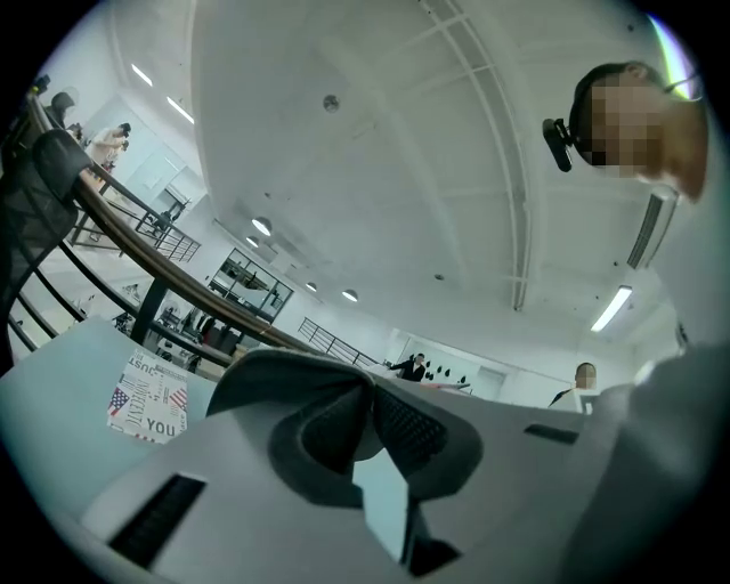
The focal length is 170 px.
So how far away from us is the surface at (x=486, y=191) in this picture? Answer in a sentence.
Answer:
The estimated depth of the surface at (x=486, y=191) from the camera is 1.84 m.
Please identify which of the surface at (x=348, y=243) and the surface at (x=315, y=186) is nearest the camera. Answer in a sentence.
Answer:
Of the surface at (x=348, y=243) and the surface at (x=315, y=186), the shallower in depth is the surface at (x=315, y=186).
Give the 3D distance separating the surface at (x=348, y=243) and the surface at (x=454, y=234). Answer in a sentence.
Answer:
The segment joining the surface at (x=348, y=243) and the surface at (x=454, y=234) has a length of 2.58 m.
Can you tell if the surface at (x=454, y=234) is closer to the camera than the surface at (x=428, y=314)?
Answer:
yes
Estimate the distance that separates the surface at (x=454, y=272) and the surface at (x=428, y=314). Answer in a sentence.
Answer:
As the crow flies, the surface at (x=454, y=272) to the surface at (x=428, y=314) is 1.27 m.
What distance is the surface at (x=516, y=316) from the camera at? Answer in a sentence.
Answer:
The distance between the camera and the surface at (x=516, y=316) comes out to 3.15 m.
If I'm looking through this camera, how far away is the surface at (x=454, y=272)? Answer in a sentence.
Answer:
Seen from the camera, the surface at (x=454, y=272) lies at a depth of 3.51 m.
